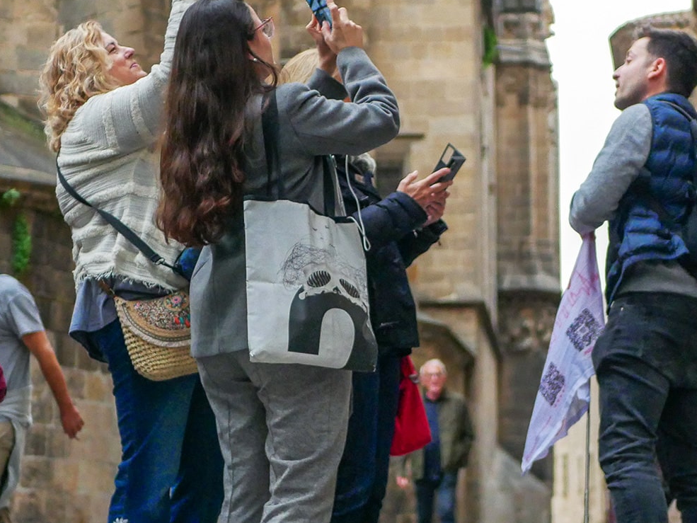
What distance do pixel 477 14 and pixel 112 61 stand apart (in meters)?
20.5

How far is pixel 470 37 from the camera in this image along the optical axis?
79.5ft

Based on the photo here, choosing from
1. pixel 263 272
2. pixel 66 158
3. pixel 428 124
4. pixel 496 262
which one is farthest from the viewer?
pixel 496 262

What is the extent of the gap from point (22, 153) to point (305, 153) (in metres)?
12.7

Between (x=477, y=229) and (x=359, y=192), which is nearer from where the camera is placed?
(x=359, y=192)

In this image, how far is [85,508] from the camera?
50.2ft

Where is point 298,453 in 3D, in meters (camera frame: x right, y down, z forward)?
(-0.12, 0.48, 3.87)

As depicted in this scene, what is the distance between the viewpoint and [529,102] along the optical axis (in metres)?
33.5

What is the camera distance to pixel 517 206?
32832 millimetres

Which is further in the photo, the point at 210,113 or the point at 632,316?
the point at 632,316

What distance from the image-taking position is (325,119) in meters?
3.94

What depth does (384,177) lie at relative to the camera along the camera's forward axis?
24117 millimetres

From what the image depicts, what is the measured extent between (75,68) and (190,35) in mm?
872

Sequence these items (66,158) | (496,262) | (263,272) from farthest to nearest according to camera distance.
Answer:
(496,262)
(66,158)
(263,272)

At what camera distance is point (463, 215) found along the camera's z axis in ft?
79.3

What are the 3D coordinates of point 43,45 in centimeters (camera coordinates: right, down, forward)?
(-353, -250, 1843)

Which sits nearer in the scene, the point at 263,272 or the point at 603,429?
the point at 263,272

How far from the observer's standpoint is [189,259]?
4.35 metres

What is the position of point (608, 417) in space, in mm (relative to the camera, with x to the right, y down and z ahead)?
(786, 471, 4694)

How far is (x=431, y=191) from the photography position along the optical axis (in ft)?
15.7

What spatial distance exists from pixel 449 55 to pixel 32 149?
9351 millimetres

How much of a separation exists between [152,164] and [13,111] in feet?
44.5

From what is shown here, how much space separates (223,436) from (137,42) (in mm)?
13888
